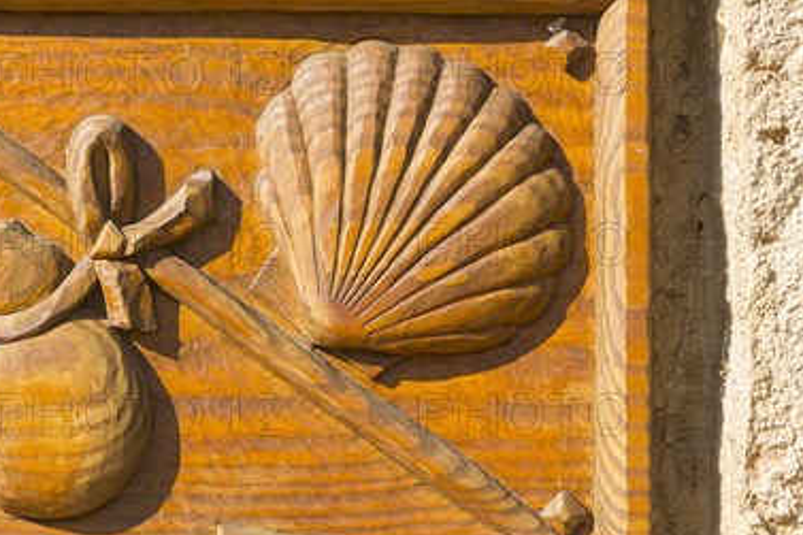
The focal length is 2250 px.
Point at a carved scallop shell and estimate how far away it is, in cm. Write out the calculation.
Position in the image: (412, 201)
Endpoints: (297, 69), (522, 325)
Apparent span = sqrt((522 - 297)^2 + (325 - 69)^2) = 341 px
Real span: about 15.9 cm
Depth = focal length * real span / apparent span = 2250 * 15.9 / 341 = 104.9 cm
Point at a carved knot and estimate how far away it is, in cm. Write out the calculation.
Position in the image: (107, 235)
Endpoints: (15, 339), (126, 128)
Apparent span = sqrt((126 - 15)^2 + (339 - 128)^2) = 238 px
Real span: about 11.1 cm
Depth = focal length * real span / apparent span = 2250 * 11.1 / 238 = 104.9 cm
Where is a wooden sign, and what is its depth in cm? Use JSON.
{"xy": [224, 278], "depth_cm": 105.8}
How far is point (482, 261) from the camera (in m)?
1.05
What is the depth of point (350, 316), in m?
1.04
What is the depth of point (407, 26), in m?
1.06
